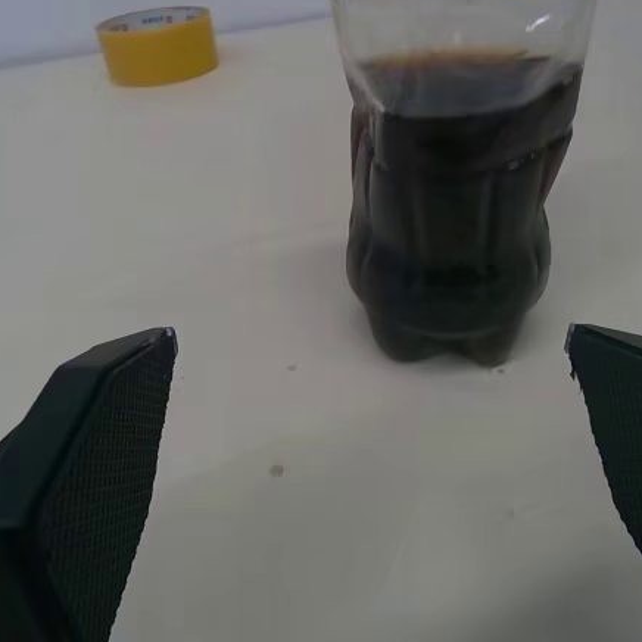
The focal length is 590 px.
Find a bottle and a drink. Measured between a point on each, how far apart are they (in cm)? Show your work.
Bottle: at (467, 181), depth ≈ 13.7 cm
Drink: at (448, 237), depth ≈ 14.7 cm
Difference in the image plane ≈ 1.3 cm
Depth difference = 14.7 − 13.7 = 1.0 cm
Distance = √(difference in the image plane² + depth difference²) = √(1.3² + 1.0²) = 1.6 cm
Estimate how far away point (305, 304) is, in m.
0.198
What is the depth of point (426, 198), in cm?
14.1
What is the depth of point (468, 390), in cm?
16.1
